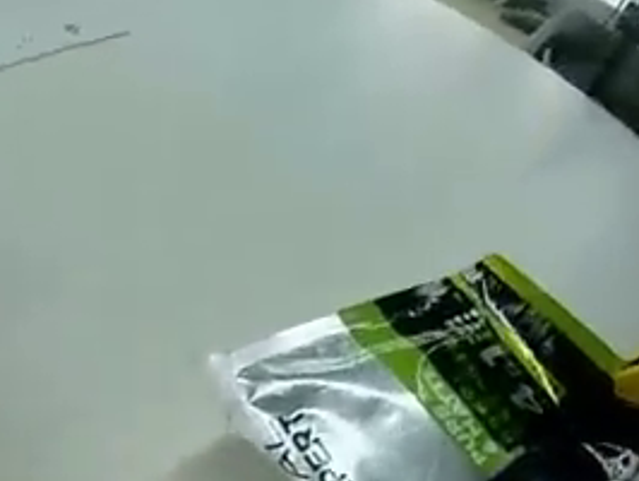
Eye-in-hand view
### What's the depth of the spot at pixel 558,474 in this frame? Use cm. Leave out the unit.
14.1

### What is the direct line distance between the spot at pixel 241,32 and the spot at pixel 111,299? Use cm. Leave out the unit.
29.2

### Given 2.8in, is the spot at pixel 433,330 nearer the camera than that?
no

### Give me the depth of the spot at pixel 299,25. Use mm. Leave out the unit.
445

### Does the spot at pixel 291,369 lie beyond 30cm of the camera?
no

